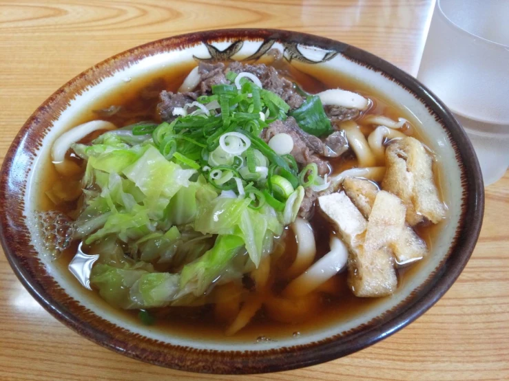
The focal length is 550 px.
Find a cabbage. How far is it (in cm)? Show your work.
Position in the image: (239, 222)
Edges: (198, 210), (280, 234)
Apparent size = sqrt((280 - 198)^2 + (234 - 210)^2) = 85 px
Real size: about 3.4 cm
Depth = focal length * real size / apparent size = 550 * 3.4 / 85 = 22.0 cm
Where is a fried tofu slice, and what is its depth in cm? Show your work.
Position in the image: (361, 259)
Edges: (332, 194), (384, 295)
Apparent size = sqrt((384 - 332)^2 + (295 - 194)^2) = 114 px
Real size: about 4.6 cm
Depth = focal length * real size / apparent size = 550 * 4.6 / 114 = 22.2 cm
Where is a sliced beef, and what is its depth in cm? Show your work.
Position in the image: (308, 143)
Edges: (266, 128), (341, 154)
Apparent size = sqrt((341 - 266)^2 + (154 - 128)^2) = 79 px
Real size: about 3.7 cm
Depth = focal length * real size / apparent size = 550 * 3.7 / 79 = 25.8 cm
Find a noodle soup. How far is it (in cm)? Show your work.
Position in the image: (240, 200)
Edges: (42, 200), (441, 200)
Apparent size = 441 - 42 = 399 px
Real size: about 16.6 cm
Depth = focal length * real size / apparent size = 550 * 16.6 / 399 = 22.9 cm
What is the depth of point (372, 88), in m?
0.282
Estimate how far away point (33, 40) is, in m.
0.342
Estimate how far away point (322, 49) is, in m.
0.290
